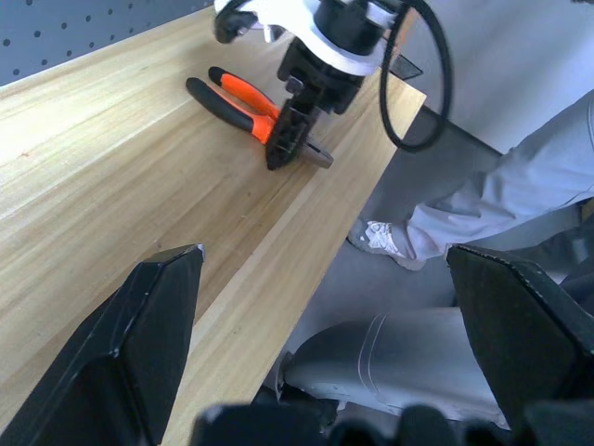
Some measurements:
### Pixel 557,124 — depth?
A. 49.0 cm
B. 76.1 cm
B

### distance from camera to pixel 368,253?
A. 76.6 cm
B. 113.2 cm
B

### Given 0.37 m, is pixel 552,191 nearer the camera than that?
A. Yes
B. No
B

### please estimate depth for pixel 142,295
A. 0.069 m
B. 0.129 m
A

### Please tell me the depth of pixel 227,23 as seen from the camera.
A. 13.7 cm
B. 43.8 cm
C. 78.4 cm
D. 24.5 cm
D

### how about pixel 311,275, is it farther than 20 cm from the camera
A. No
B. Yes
B

